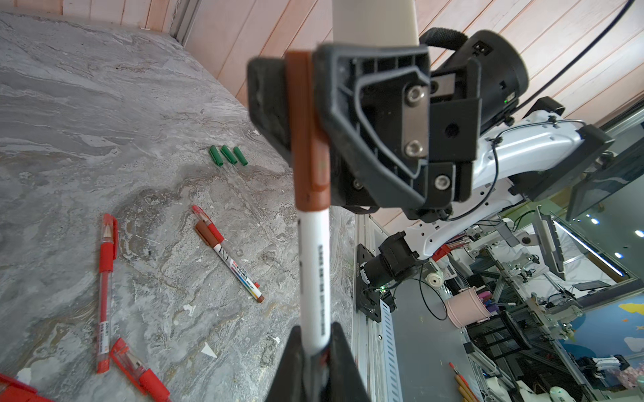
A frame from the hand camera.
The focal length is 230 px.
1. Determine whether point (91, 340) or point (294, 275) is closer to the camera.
Point (91, 340)
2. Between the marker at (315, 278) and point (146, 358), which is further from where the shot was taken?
Point (146, 358)
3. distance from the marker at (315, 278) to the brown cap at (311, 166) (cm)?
3.2 centimeters
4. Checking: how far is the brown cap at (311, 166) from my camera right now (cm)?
6.3 centimeters
